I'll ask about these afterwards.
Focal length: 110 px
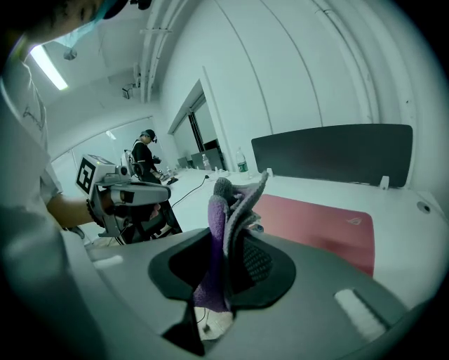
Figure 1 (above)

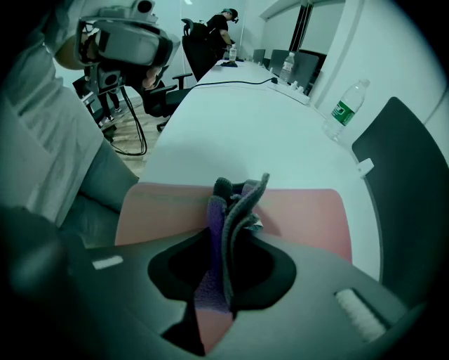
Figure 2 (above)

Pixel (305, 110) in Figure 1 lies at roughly 43 cm from the camera.
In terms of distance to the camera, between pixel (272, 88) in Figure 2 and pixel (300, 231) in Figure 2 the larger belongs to pixel (272, 88) in Figure 2.
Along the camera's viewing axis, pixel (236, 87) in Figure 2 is 37 cm out.
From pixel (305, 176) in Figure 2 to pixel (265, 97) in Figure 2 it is 35 cm.
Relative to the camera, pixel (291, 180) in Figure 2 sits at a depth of 17 cm.
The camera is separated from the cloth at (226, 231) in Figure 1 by 8 cm.
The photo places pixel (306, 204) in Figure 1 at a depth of 33 cm.
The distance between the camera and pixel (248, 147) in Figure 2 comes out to 20 cm.
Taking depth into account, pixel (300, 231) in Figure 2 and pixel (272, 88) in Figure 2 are 62 cm apart.
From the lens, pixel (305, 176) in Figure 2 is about 18 cm away.
